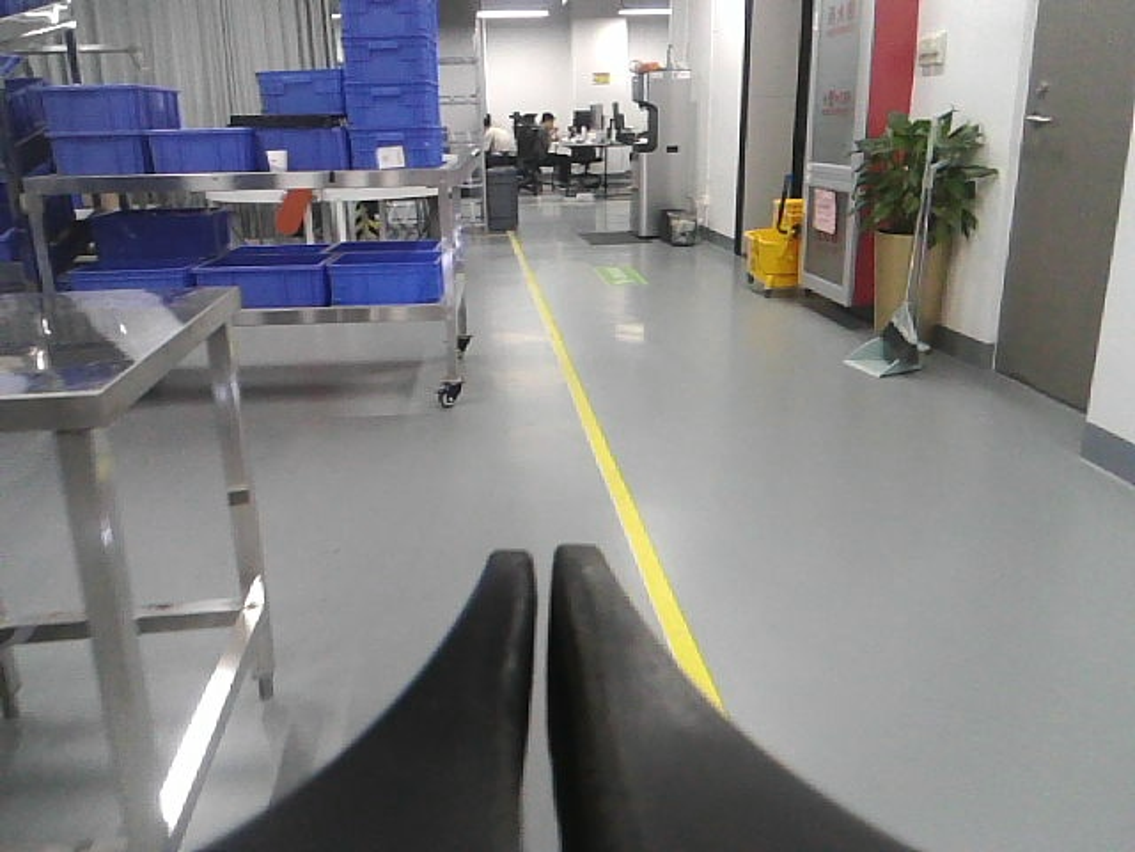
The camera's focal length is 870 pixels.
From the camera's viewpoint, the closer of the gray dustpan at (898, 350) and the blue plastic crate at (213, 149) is the blue plastic crate.
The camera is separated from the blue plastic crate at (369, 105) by 3.148 meters.
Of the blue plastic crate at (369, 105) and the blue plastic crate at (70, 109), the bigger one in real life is the blue plastic crate at (70, 109).
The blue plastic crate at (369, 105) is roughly 0.152 meters across.
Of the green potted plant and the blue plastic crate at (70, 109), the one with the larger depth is the green potted plant.
